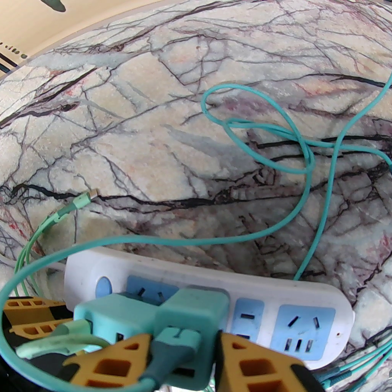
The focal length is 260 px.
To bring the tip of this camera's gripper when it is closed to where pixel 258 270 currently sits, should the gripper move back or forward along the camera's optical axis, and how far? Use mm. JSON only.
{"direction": "forward", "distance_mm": 70}

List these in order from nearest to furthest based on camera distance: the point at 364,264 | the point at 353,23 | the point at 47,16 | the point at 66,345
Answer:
the point at 66,345 → the point at 364,264 → the point at 353,23 → the point at 47,16

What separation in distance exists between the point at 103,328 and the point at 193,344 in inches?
1.97

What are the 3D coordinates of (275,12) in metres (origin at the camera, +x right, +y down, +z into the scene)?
(0.082, -0.184, 0.197)

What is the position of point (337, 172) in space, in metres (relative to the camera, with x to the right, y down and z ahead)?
(0.099, -0.017, 0.159)

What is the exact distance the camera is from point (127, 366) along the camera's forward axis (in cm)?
6.2

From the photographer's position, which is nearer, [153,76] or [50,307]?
[50,307]

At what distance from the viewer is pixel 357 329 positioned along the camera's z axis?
0.132 metres

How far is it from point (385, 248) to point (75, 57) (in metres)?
0.359

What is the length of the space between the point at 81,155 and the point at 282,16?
0.237 meters

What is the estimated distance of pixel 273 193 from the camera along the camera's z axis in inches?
6.58

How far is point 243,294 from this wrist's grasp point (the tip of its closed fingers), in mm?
46

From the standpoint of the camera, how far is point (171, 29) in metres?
0.219

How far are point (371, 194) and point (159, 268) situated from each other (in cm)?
15.2

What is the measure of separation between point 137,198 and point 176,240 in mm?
43

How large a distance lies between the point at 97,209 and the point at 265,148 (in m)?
0.137

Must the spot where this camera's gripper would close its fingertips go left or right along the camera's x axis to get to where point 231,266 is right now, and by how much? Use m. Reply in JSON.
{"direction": "right", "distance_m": 0.025}

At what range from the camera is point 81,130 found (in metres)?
0.217

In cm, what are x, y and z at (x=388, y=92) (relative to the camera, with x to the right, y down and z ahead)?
(16.8, -8.9, 15.7)

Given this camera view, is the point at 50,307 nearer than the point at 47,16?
Yes

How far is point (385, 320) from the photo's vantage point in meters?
0.127

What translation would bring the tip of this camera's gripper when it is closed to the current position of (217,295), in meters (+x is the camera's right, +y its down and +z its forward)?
(0.011, -0.002, 0.027)

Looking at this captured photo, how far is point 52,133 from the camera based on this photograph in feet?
0.746

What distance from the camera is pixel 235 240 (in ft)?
0.546

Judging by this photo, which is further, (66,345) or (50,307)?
(50,307)

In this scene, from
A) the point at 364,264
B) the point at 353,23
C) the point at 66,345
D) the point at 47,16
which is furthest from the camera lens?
the point at 47,16

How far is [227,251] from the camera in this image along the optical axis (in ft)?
0.546
